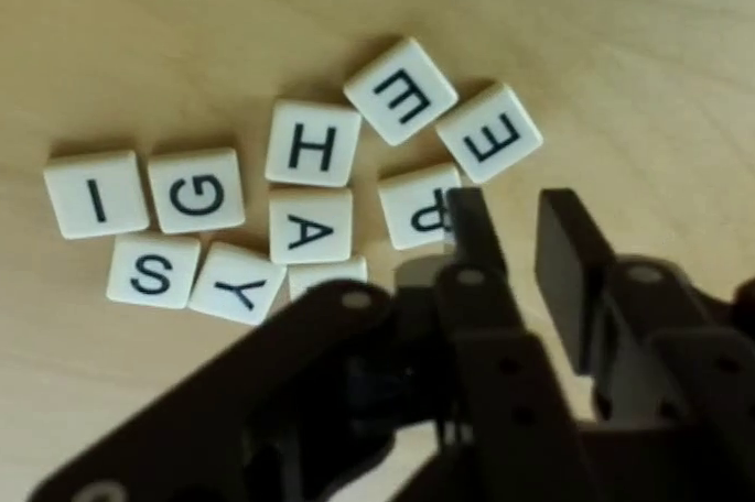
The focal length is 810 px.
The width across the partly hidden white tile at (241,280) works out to 2 centimetres.
